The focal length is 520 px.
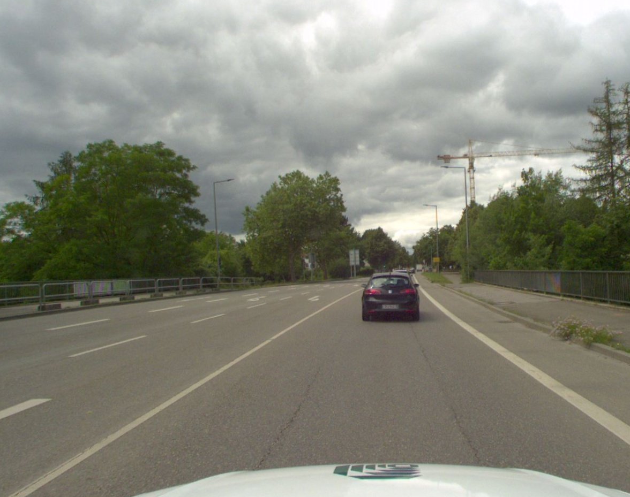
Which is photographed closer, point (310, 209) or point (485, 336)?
point (485, 336)

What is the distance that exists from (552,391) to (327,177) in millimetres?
64036

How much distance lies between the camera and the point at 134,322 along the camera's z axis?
54.0 feet

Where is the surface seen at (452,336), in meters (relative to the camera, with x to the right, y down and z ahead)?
(3.12, 1.96, 11.31)

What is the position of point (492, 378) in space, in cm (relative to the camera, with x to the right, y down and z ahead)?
(246, 177, 685)

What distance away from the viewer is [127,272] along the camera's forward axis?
1568 inches

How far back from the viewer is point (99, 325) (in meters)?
15.7

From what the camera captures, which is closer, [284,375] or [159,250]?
[284,375]

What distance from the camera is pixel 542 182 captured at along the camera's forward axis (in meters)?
44.0

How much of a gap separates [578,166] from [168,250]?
3292cm

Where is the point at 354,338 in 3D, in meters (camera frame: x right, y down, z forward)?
(0.93, 1.97, 11.38)

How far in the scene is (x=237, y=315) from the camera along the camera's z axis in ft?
59.4

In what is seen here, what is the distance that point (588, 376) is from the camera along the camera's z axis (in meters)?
6.66

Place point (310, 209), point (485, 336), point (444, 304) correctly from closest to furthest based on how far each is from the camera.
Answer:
1. point (485, 336)
2. point (444, 304)
3. point (310, 209)

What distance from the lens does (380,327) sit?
44.3ft

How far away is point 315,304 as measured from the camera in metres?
23.2

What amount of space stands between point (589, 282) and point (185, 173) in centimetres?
3441

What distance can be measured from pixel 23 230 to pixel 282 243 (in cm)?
3115

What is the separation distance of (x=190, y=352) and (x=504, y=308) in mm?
10934

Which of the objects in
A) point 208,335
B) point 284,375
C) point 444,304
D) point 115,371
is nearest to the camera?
point 284,375

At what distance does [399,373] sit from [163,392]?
3238mm

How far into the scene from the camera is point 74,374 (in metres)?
8.28

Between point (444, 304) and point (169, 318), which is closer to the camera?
point (169, 318)
